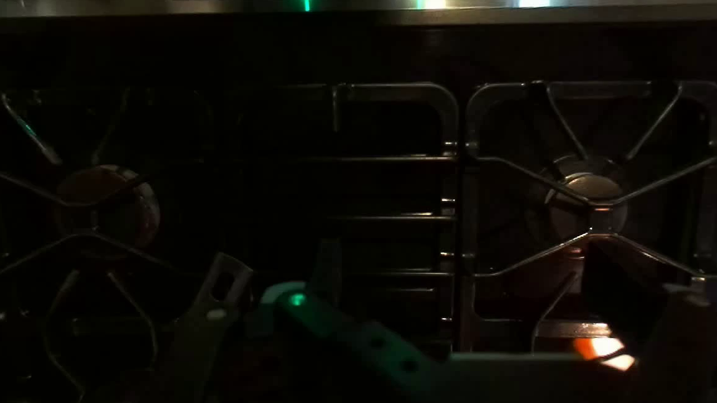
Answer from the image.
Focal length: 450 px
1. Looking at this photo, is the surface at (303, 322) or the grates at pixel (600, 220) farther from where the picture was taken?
grates at pixel (600, 220)
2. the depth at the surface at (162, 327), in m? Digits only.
0.44
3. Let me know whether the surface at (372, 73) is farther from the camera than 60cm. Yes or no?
No
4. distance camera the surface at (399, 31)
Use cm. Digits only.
39
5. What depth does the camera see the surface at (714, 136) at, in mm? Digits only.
373
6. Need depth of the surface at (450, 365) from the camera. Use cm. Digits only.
9
